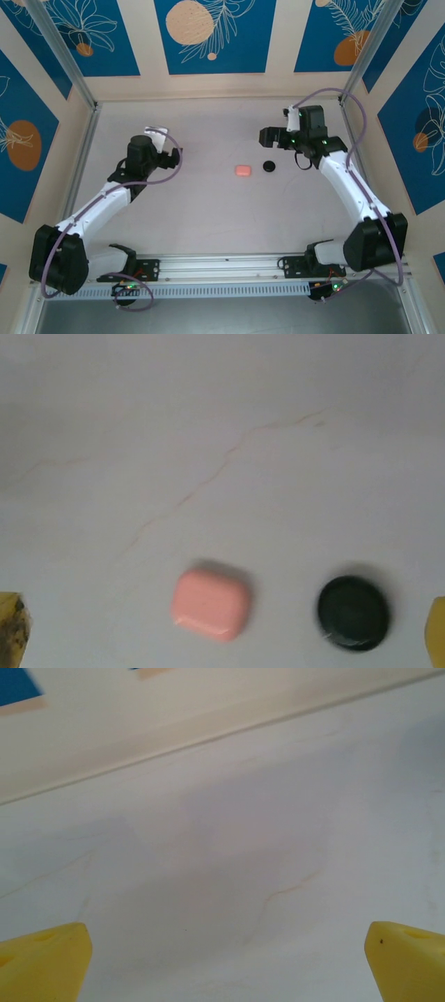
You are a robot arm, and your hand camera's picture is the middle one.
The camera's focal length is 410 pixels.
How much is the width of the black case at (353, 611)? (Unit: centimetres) It measures about 4.6 cm.
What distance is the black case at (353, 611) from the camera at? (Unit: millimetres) Roughly 264 mm from the viewpoint.
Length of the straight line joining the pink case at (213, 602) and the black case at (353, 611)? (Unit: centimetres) Close to 10.0 cm.
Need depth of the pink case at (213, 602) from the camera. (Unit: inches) Around 11.9 in.
